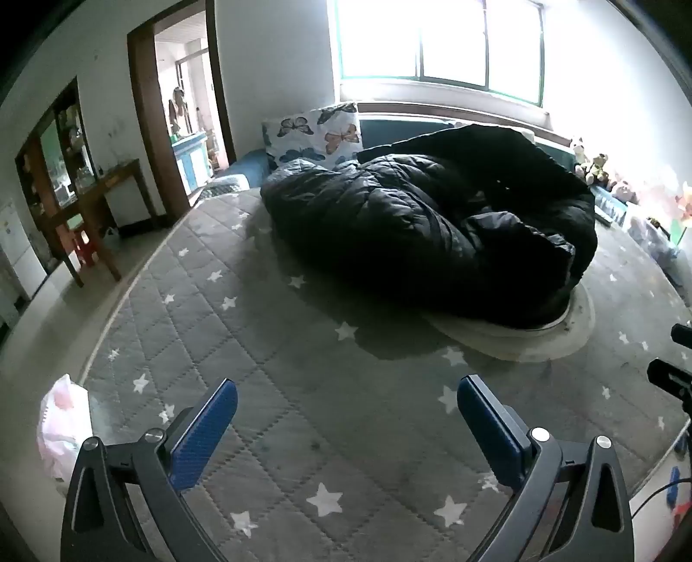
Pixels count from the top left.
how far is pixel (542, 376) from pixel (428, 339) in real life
Straight line: 12.9 cm.

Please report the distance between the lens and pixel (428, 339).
Close to 25.1 cm.

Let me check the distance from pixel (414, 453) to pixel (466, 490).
~5.4 cm

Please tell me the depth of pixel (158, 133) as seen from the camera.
Looks like 143.3 cm.

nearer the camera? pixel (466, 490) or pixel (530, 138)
Going with pixel (466, 490).

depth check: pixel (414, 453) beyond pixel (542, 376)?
no

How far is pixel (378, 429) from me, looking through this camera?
It's 19.0 cm away.

